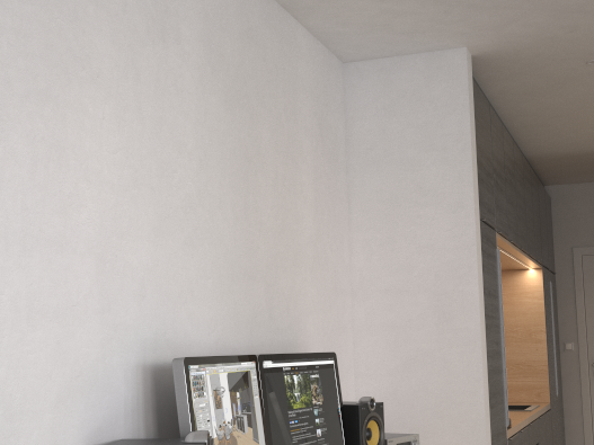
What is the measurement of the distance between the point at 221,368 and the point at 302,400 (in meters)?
0.74

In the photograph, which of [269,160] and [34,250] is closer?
[34,250]

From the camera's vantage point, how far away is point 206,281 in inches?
126

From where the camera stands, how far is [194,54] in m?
3.24

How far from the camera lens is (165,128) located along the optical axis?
2988 mm

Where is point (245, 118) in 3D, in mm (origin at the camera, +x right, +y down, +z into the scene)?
(-190, -377, 3636)

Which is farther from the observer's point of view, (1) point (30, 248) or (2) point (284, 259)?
(2) point (284, 259)

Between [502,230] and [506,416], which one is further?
[502,230]

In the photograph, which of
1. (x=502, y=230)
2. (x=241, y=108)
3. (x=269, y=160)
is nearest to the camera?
(x=241, y=108)

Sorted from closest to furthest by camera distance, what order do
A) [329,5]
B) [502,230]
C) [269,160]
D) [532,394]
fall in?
[269,160]
[329,5]
[502,230]
[532,394]

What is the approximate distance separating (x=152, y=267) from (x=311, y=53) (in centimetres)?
192

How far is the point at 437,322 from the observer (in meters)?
4.70

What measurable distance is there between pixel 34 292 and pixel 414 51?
9.79 feet

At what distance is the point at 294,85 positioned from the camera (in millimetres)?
4223

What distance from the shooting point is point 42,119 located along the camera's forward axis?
2.34 metres

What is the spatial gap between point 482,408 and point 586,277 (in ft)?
15.3

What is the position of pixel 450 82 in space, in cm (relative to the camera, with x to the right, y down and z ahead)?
(72, -66, 481)

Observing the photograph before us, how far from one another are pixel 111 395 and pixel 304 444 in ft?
3.79

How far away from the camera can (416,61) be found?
4871 millimetres

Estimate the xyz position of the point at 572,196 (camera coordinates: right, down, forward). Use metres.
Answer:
(2.42, -0.23, 9.05)

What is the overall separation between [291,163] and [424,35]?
0.99m

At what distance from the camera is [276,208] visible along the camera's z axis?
3897mm

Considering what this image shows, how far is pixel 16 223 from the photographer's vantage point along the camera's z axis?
221 centimetres
